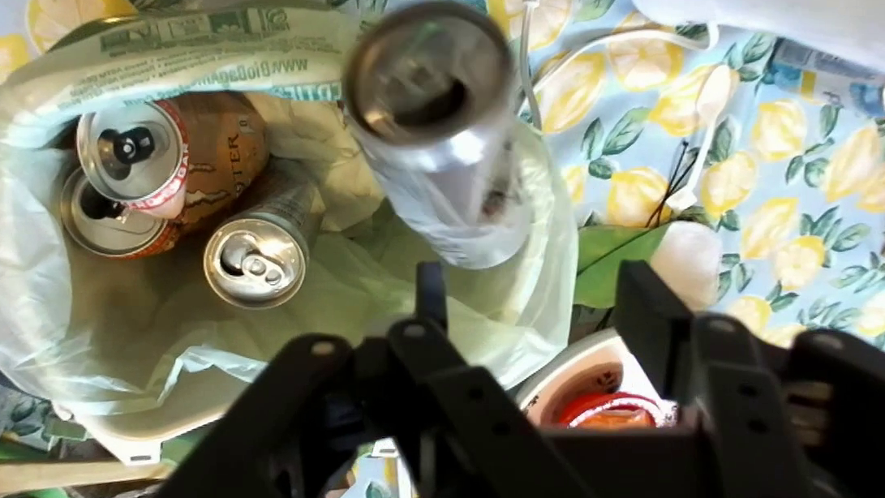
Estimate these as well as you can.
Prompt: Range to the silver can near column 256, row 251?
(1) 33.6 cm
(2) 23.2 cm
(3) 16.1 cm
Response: 1

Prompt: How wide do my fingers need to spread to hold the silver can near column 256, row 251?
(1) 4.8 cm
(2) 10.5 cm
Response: 1

